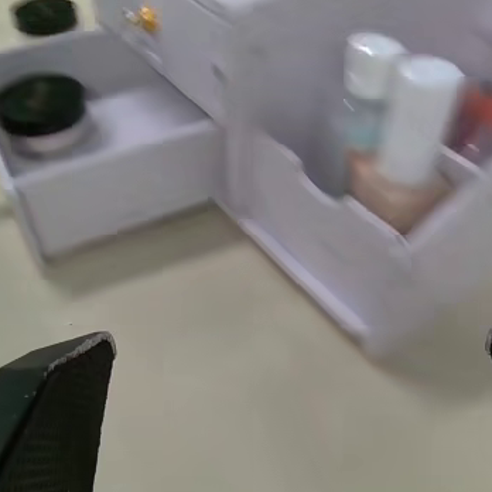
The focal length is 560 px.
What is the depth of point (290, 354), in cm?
25.9
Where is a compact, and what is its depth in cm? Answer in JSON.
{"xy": [41, 110], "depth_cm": 31.6}
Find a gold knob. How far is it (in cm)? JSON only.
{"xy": [144, 19], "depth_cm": 28.8}
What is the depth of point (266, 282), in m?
0.292
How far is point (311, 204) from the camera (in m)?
0.253
